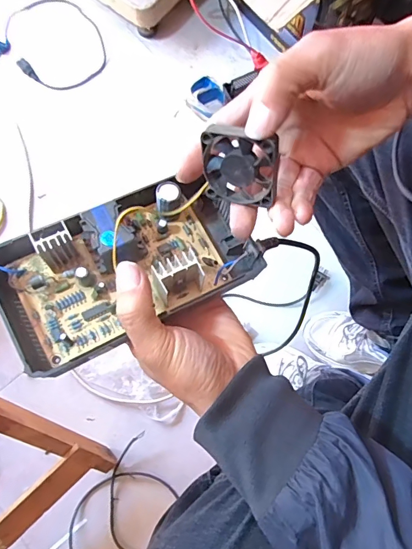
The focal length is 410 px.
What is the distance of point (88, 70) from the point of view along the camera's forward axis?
0.956 meters

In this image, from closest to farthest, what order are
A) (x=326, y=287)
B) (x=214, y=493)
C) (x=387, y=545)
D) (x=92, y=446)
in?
(x=387, y=545) < (x=214, y=493) < (x=92, y=446) < (x=326, y=287)

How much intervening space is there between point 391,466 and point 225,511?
13.0 cm

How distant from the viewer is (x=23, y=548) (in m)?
0.737

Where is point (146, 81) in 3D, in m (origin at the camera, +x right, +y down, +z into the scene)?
(-0.127, -0.422, 0.942)

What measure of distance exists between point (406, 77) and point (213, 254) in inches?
7.06

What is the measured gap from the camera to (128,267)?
27.4cm

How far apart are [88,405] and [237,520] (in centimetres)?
53.5

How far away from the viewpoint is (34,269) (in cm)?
31.9

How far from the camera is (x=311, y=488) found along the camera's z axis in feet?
0.813

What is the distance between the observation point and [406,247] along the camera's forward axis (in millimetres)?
412

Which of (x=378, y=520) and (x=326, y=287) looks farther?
(x=326, y=287)

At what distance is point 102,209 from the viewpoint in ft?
0.976

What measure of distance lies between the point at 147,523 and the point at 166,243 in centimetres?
61.1

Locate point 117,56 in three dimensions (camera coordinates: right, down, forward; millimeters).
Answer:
(-190, -476, 953)

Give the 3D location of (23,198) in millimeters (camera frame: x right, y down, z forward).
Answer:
(-374, -155, 900)

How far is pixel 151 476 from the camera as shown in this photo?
741 millimetres

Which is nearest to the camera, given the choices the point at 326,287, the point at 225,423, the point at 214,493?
the point at 225,423

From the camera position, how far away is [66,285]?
0.314m

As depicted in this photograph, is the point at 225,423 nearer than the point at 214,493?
Yes

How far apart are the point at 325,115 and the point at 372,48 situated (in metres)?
0.054

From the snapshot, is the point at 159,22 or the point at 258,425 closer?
the point at 258,425

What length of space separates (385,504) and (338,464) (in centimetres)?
3.5
